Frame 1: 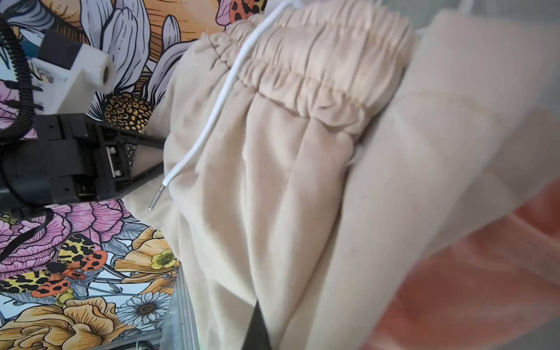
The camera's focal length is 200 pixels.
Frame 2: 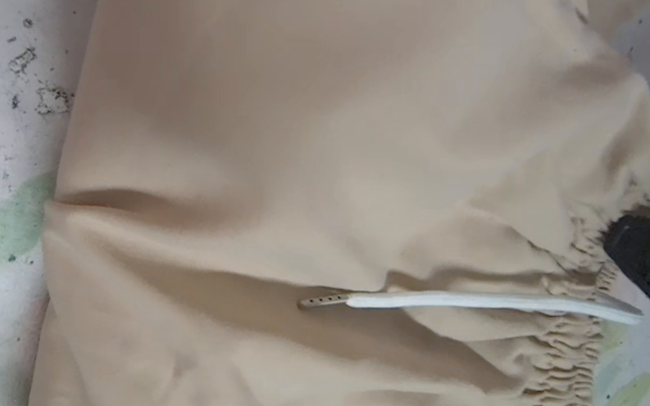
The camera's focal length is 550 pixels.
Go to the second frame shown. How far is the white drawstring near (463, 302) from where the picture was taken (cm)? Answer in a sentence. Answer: From the lens, the white drawstring near (463, 302) is about 23.5 centimeters away.
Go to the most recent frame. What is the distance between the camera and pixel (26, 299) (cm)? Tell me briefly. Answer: The camera depth at pixel (26, 299) is 17.7 centimeters.
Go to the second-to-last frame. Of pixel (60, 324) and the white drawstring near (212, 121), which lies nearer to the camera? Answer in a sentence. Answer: Of pixel (60, 324) and the white drawstring near (212, 121), the camera is closer to the white drawstring near (212, 121).
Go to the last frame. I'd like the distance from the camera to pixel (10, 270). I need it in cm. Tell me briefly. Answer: The camera's distance to pixel (10, 270) comes out to 17.0 centimeters.
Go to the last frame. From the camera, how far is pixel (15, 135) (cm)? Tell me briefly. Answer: Pixel (15, 135) is at a depth of 15.9 centimeters.
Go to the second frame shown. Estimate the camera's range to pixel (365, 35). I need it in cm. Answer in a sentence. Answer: Seen from the camera, pixel (365, 35) lies at a depth of 16.5 centimeters.
